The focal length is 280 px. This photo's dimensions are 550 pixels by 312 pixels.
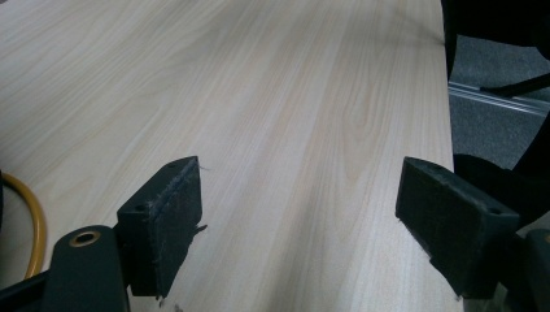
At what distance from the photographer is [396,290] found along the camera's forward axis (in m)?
0.154

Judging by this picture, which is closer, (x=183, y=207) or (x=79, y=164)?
(x=183, y=207)

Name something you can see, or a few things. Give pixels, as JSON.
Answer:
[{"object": "yellow ring", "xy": [35, 228]}]

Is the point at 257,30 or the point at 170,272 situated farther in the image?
the point at 257,30

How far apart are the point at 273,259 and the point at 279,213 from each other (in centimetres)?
2.9

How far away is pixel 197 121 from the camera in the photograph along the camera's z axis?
0.734 feet

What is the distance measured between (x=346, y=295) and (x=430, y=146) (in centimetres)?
13.2

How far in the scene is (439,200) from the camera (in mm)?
80

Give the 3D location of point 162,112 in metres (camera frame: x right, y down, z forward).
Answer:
(-0.091, -0.035, 0.228)

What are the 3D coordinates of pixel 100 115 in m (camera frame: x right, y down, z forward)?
(-0.140, -0.033, 0.224)

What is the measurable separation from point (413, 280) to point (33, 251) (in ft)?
0.704

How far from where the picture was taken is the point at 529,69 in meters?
1.330

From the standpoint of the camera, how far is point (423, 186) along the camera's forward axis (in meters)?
0.087

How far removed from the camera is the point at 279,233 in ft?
0.563

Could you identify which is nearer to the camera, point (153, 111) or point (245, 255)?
point (245, 255)

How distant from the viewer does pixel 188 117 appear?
0.226 metres

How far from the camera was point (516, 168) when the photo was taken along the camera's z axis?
1.428 feet

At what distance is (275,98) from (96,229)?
19.4cm
